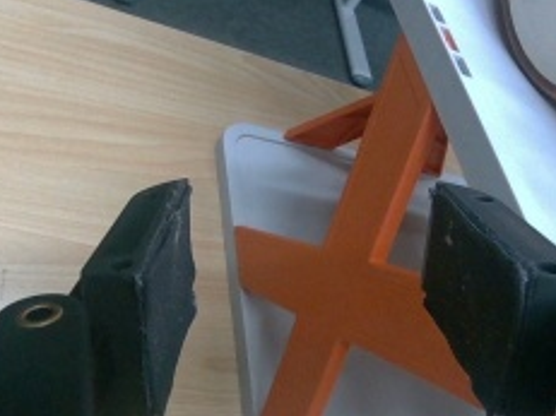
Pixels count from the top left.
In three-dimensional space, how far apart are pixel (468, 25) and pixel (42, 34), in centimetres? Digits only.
25.3
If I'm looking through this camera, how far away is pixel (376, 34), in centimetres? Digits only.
180.3
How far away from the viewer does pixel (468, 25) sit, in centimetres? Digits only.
19.5
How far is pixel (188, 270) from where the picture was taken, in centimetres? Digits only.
10.0
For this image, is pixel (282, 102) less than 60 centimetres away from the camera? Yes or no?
yes
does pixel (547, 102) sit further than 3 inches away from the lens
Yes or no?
yes
